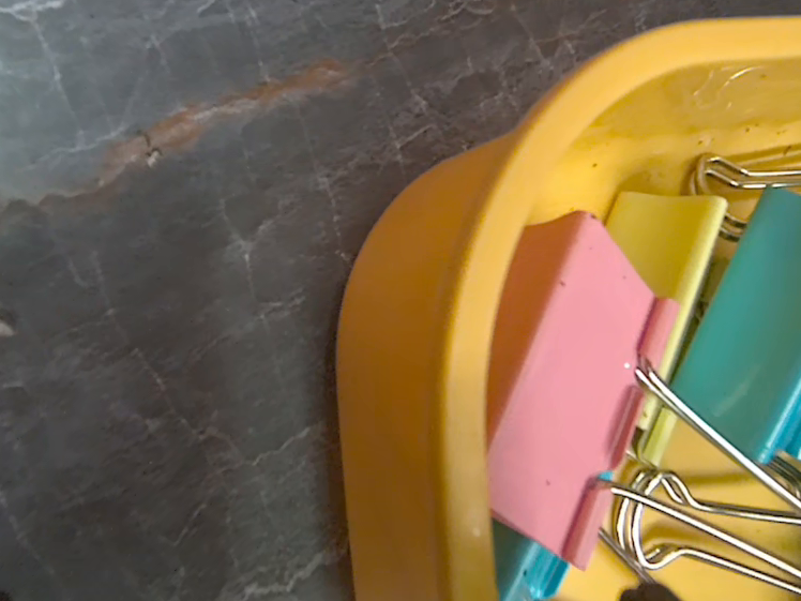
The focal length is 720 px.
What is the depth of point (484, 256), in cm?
8.7
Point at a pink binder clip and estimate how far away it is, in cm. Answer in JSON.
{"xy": [584, 319], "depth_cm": 13.2}
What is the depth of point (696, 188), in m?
0.18
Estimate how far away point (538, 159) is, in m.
0.09
